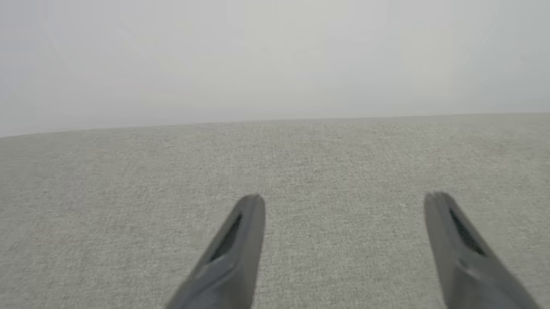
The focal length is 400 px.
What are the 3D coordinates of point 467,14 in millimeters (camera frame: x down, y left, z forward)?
(-206, -278, 542)

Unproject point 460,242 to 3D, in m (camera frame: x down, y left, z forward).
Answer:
(0.018, -0.038, 0.078)

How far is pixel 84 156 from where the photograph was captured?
384 mm

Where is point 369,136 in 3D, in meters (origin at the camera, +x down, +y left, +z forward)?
(-0.018, -0.090, 0.377)

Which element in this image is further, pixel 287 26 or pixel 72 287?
pixel 287 26

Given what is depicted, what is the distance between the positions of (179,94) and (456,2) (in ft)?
1.36

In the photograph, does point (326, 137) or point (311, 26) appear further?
point (311, 26)

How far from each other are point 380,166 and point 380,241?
90 mm

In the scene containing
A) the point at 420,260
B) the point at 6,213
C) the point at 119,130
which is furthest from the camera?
the point at 119,130

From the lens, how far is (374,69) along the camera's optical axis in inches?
22.90

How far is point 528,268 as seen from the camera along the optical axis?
22.0 centimetres

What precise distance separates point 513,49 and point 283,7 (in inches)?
14.24

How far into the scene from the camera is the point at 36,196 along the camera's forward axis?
0.34 m

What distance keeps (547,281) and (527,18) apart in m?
0.49

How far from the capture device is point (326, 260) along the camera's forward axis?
24.1 cm

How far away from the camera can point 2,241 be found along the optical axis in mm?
292

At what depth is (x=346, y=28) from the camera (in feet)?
1.80

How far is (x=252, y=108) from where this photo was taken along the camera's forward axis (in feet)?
1.99

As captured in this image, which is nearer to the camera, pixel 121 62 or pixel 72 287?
pixel 72 287

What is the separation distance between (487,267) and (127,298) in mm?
211

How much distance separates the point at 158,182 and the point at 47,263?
0.09 meters

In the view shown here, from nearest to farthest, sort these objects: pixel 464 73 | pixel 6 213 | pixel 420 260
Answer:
1. pixel 420 260
2. pixel 6 213
3. pixel 464 73

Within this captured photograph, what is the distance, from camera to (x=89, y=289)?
24.4 centimetres
